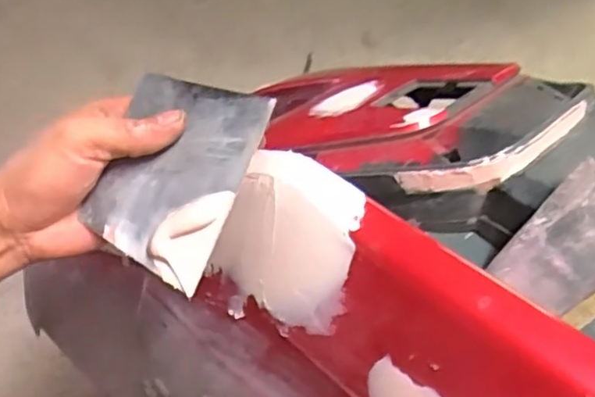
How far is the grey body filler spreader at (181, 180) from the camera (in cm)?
36.0
